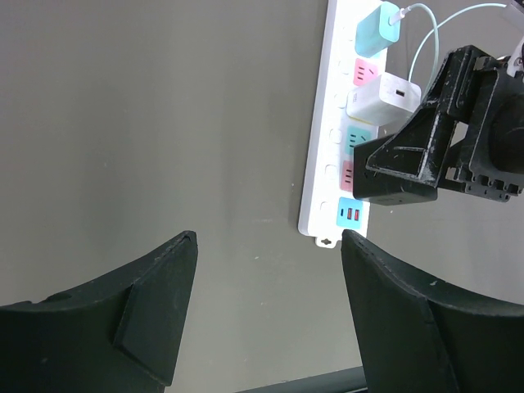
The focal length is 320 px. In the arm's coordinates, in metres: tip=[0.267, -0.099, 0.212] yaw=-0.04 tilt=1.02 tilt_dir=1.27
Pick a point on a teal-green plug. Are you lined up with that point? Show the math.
Teal-green plug: pixel (377, 34)
Where the gripper would land if lowered straight down: (197, 232)
Error right in the picture ≈ 0.177 m
Error up in the picture ≈ 0.212 m
Picture right, in the arm's axes = (cos(yaw), sin(yaw)) = (cos(-0.04), sin(-0.04)) = (0.999, -0.040)
Picture up, in the arm's axes = (-sin(yaw), cos(yaw)) = (0.040, 0.999)
Move = error right × picture right + error up × picture up = 0.177 × (0.999, -0.040) + 0.212 × (0.040, 0.999) = (0.185, 0.205) m
Target = tip + move = (0.267, -0.099) + (0.185, 0.205) = (0.452, 0.106) m
Distance to move = √(0.185² + 0.205²) = 0.276 m
Lined up (within 0.02 m)? 0.276 ≥ 0.02, so no
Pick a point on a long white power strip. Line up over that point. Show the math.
Long white power strip: pixel (330, 210)
Where the gripper would land if lowered straight down: (197, 232)
Error right in the picture ≈ 0.141 m
Error up in the picture ≈ 0.023 m
Picture right, in the arm's axes = (cos(yaw), sin(yaw)) = (cos(-0.04), sin(-0.04)) = (0.999, -0.040)
Picture up, in the arm's axes = (-sin(yaw), cos(yaw)) = (0.040, 0.999)
Move = error right × picture right + error up × picture up = 0.141 × (0.999, -0.040) + 0.023 × (0.040, 0.999) = (0.142, 0.017) m
Target = tip + move = (0.267, -0.099) + (0.142, 0.017) = (0.409, -0.082) m
Distance to move = √(0.142² + 0.017²) = 0.143 m
Lined up before moving (within 0.02 m)? 0.143 ≥ 0.02, so no
